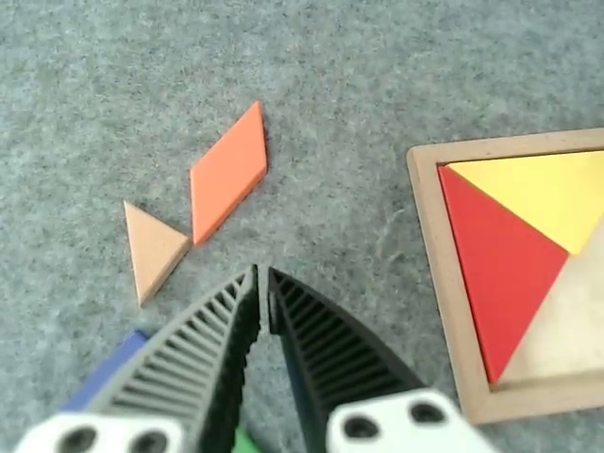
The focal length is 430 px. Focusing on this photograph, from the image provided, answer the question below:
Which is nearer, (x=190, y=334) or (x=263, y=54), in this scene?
(x=190, y=334)

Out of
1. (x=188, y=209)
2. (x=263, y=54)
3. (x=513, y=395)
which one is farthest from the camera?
(x=263, y=54)

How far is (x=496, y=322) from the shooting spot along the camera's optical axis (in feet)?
0.56

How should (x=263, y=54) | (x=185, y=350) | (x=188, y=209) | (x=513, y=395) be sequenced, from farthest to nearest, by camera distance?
(x=263, y=54) > (x=188, y=209) > (x=513, y=395) > (x=185, y=350)

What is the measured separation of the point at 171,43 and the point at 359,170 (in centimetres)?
11.6

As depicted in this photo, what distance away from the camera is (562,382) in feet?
0.54

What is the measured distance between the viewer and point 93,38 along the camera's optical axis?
216 mm

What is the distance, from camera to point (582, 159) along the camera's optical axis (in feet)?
0.63

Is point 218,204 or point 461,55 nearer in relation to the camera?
point 218,204

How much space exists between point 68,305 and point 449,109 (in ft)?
0.62

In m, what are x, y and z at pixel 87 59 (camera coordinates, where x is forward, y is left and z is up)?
(0.212, 0.106, 0.084)

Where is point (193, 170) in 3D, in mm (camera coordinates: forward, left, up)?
(191, 48, 27)

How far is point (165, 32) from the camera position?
218 millimetres

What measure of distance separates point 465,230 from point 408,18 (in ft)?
0.39

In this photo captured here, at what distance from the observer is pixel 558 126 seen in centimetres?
19.7

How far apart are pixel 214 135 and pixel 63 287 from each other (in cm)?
9.2

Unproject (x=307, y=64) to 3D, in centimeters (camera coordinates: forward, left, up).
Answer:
(21.3, -0.3, 8.2)

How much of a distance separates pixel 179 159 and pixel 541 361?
174 mm

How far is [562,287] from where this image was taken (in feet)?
0.58

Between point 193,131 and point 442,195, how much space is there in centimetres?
11.8

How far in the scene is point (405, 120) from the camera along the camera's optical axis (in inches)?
7.93

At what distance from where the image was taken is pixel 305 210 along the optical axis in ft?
0.62
